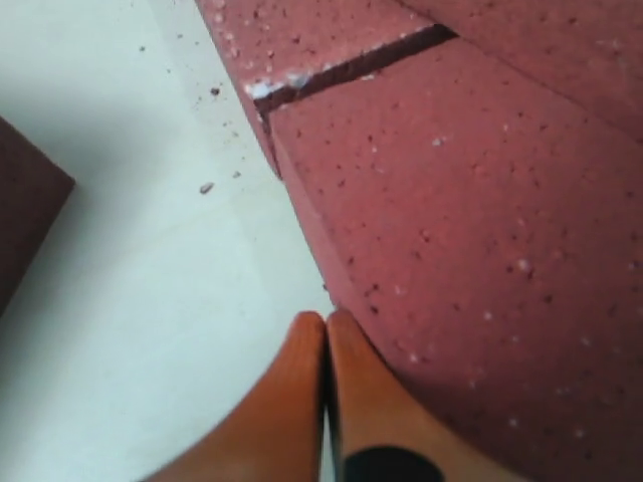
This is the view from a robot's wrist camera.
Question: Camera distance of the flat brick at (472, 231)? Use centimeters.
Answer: 10.3cm, roughly.

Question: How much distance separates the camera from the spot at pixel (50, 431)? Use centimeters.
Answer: Looks like 14.4cm.

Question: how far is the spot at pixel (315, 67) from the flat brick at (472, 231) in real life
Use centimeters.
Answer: They're about 6.0cm apart.

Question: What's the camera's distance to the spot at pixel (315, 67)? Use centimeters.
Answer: 13.0cm or so.

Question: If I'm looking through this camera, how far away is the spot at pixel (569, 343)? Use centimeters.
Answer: That's 9.2cm.

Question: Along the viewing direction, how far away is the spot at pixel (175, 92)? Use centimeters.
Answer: It's roughly 19.1cm from the lens.

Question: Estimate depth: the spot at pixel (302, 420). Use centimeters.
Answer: The camera is 7.3cm from the spot at pixel (302, 420).

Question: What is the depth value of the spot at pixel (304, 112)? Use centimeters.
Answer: The camera is 12.5cm from the spot at pixel (304, 112).

